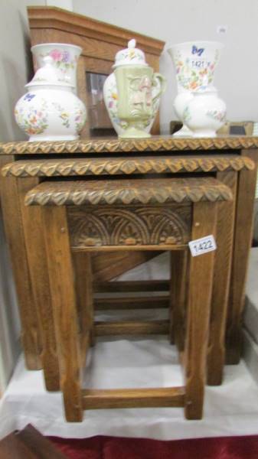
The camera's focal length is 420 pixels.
how far is it the table top @ (129, 192) to the tall white floral vase @ (193, 73)
Approximately 46.3 centimeters.
how far is it the smallest nesting table @ (129, 230) to the lidded ceramic urn @ (132, 93)
Approximately 28.8 centimeters.
how far is it the spot at pixel (205, 193) to the spot at pixel (89, 222)
Approximately 18.9 centimeters.
how far is it the spot at pixel (84, 213) to the spot at pixel (116, 232)
Approximately 6.1 centimeters.
From the camera, how far is the tall white floral vase @ (193, 73)?
Approximately 95.0 centimeters.
